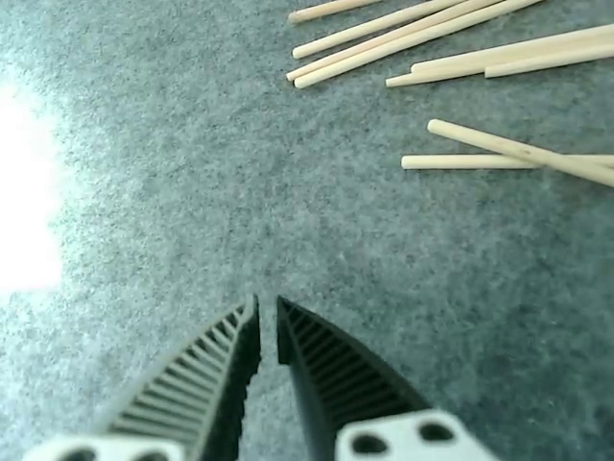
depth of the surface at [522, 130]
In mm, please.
about 171 mm
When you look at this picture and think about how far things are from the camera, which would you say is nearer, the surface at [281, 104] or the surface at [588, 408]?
the surface at [588, 408]
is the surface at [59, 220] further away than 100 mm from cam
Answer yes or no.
yes
